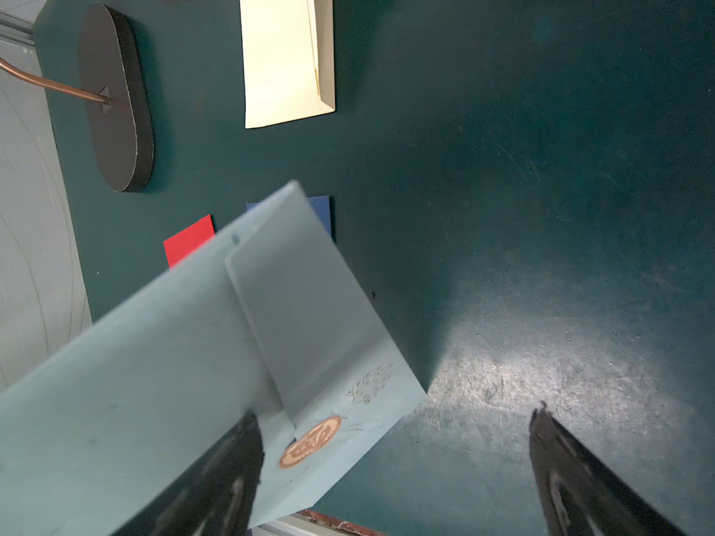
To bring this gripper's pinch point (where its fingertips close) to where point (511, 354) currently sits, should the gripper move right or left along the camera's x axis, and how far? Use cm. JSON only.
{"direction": "right", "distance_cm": 9.3}

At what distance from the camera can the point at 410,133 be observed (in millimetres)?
217

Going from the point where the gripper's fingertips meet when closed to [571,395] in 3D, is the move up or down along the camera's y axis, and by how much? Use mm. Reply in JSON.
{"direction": "down", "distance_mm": 26}

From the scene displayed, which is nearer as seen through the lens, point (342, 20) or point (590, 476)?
point (590, 476)

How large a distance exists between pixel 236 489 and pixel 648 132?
0.767ft

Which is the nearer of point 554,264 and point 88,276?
point 554,264

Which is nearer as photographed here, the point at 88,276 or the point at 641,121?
the point at 641,121

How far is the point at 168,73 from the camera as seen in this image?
0.377 m

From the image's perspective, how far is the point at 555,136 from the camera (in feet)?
0.546

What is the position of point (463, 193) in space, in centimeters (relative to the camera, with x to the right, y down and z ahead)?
(7.4, -4.8, 20.0)

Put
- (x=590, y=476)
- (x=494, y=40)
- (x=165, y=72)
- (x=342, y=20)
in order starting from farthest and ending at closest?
(x=165, y=72), (x=342, y=20), (x=494, y=40), (x=590, y=476)

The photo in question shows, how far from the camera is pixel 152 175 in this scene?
0.422 meters

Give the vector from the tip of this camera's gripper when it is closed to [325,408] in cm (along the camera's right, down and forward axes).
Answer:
(-2.4, 0.6, 3.4)

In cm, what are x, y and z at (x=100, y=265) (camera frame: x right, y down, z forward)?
(-41.6, -0.4, 54.2)

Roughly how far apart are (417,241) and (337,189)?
0.278 ft

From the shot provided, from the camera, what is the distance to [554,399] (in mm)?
182

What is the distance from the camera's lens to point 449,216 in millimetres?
208

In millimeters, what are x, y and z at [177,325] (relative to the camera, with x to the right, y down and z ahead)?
(-39, 12, 71)

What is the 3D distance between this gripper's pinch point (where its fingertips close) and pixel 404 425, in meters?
0.172

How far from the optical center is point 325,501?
311mm

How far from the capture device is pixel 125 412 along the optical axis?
0.233 feet

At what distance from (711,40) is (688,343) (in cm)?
14.2

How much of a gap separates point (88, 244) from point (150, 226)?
0.212 meters

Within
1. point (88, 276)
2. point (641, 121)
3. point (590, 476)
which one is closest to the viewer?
point (590, 476)

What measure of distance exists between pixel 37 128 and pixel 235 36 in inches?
19.73

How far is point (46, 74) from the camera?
0.576 meters

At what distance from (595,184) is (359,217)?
16.2cm
